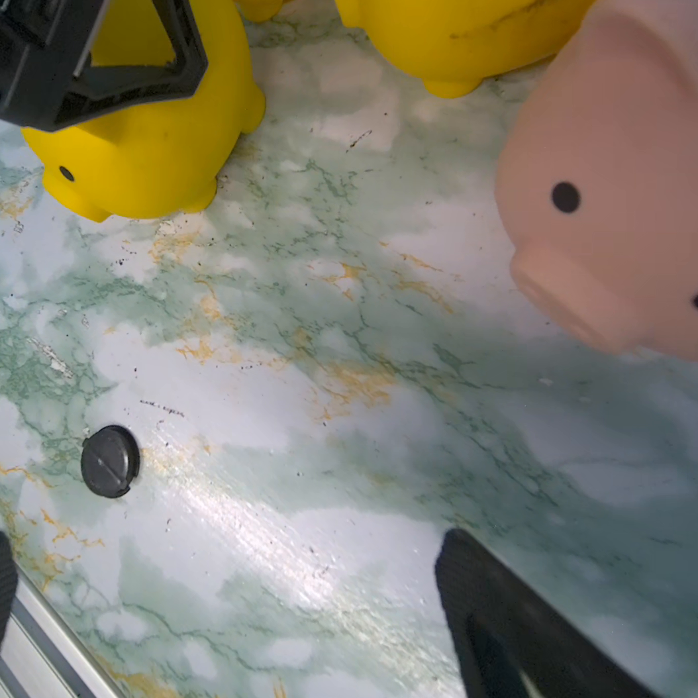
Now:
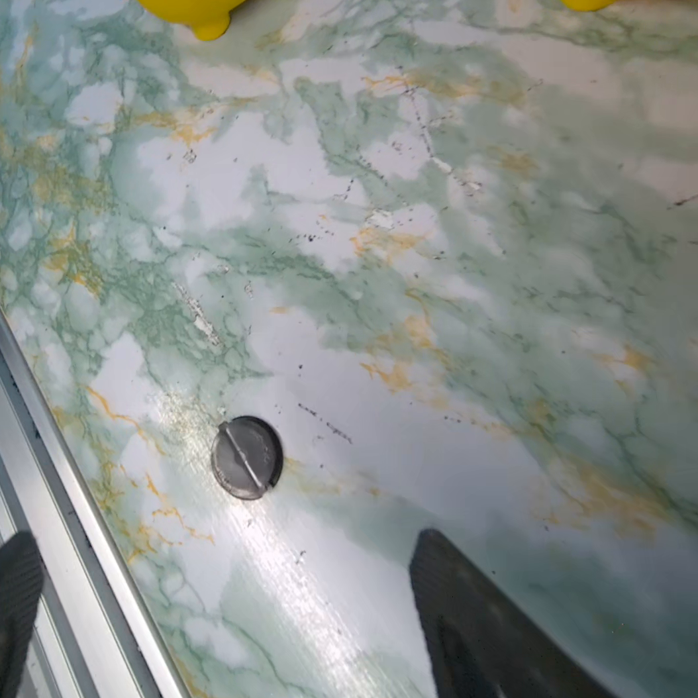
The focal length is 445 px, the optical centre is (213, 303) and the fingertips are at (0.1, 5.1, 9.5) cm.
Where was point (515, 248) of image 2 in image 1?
[259, 217]
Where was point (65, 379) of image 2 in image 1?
out of view
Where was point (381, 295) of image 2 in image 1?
[179, 289]
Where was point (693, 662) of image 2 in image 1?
[432, 482]
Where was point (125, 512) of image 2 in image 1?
[32, 550]
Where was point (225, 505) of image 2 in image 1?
[105, 508]
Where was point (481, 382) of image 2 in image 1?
[259, 330]
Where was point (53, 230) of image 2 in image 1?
out of view
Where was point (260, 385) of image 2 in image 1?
[110, 397]
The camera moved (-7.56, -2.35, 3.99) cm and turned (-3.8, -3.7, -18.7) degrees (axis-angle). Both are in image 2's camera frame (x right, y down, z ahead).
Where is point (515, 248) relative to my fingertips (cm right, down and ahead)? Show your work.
Same point in image 1: (259, 217)
Lens distortion: small
Corrected for the turn = (259, 217) rotated by (3.8, 3.7, 18.7) degrees = (319, 210)
Disparity in x = 319 - 515 = -196 px
Pixels from centre = 319 - 213 = 106 px
Depth = (focal length * move right - pixels from centre * move ahead) / disparity = (445 * (-7.56) - 106 * 3.99) / (-196) = (-3364.2 - 422.94) / (-196) = -3787.14 / (-196) = 19.3 cm
Right of the camera ≈ 13.1 cm
Down from the camera ≈ -2.2 cm
Offset = (right, down, depth) - fingertips = (13.1, -2.2, 19.3) - (0.1, 5.1, 9.5) = (13.0, -7.3, 9.8) cm
Would closing now pinch that exact spot? no
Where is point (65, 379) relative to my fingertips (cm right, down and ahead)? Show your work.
Same point in image 1: out of view, so can't triangulate
Depth ≈ 26.3 cm
Right of the camera ≈ -8.8 cm
Down from the camera ≈ 4.3 cm
Offset = (right, down, depth) - fingertips = (-8.8, 4.3, 26.3) - (0.1, 5.1, 9.5) = (-8.9, -0.8, 16.8) cm
Would closing now pinch that exact spot? no
